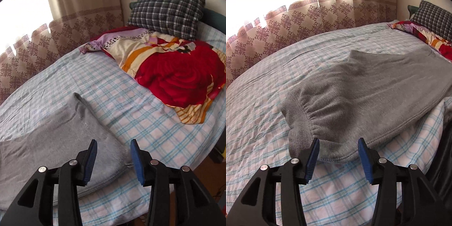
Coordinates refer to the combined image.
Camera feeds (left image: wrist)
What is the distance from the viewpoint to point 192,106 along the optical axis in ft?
0.607

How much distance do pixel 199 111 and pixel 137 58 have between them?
0.227 meters

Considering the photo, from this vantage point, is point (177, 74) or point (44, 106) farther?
point (44, 106)

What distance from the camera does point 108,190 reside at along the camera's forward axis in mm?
146

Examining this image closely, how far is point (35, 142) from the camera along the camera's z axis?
9.14 inches

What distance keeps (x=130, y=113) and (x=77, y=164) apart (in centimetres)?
18.7

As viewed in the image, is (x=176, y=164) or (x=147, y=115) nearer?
(x=176, y=164)

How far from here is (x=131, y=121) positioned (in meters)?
0.229

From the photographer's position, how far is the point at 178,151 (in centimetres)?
15.3

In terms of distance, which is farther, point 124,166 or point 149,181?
point 124,166

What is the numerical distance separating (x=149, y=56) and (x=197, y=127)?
22.7 centimetres

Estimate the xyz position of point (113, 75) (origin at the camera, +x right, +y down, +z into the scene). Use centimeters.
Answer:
(0.0, -12.4, 34.4)

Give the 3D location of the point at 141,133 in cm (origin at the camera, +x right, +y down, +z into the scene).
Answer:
(5.5, 4.1, 20.1)

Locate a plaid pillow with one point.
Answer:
(165, 15)

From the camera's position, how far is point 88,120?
24.6 cm

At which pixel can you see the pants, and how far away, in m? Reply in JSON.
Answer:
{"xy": [49, 144], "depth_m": 0.227}

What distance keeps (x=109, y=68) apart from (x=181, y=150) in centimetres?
34.8

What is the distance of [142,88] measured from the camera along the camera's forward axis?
282 mm

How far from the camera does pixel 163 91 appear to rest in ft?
0.739
